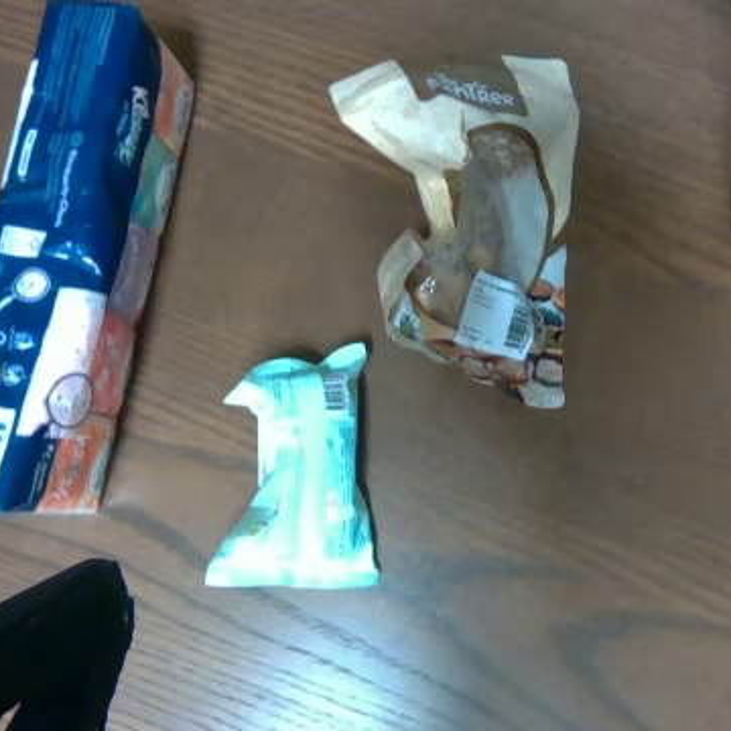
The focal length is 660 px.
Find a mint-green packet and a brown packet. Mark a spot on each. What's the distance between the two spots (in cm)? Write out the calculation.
Mint-green packet: at (299, 545), depth ≈ 33.1 cm
Brown packet: at (470, 122), depth ≈ 35.7 cm
Offset in the image plane ≈ 23.8 cm
Depth offset = 35.7 - 33.1 = 2.6 cm
Straight-line distance = √(offset in the image plane² + depth offset²) = √(23.8² + 2.6²) = 23.9 cm
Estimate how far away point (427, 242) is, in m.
0.352
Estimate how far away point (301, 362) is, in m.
0.358
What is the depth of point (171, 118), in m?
0.382
